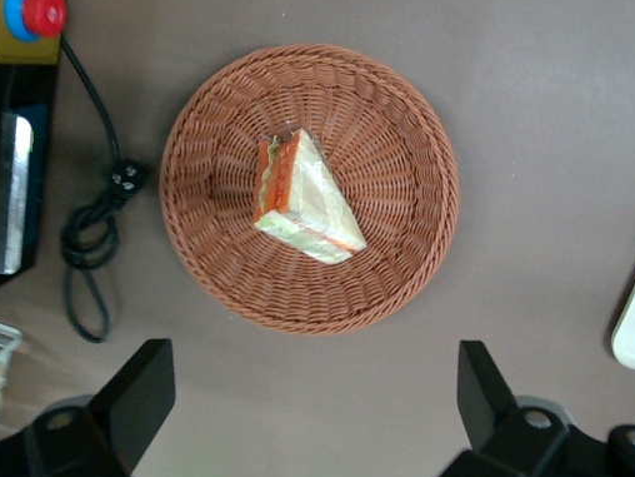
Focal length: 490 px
> in the photo, which way should the gripper shift sideways to get out of the way of the basket at x=384, y=140?
left
> To line up with the gripper, should the sandwich travel right or left across the picture?
right
> Would the fingertips overshoot the basket at x=384, y=140 if the gripper advanced 20 cm?
no
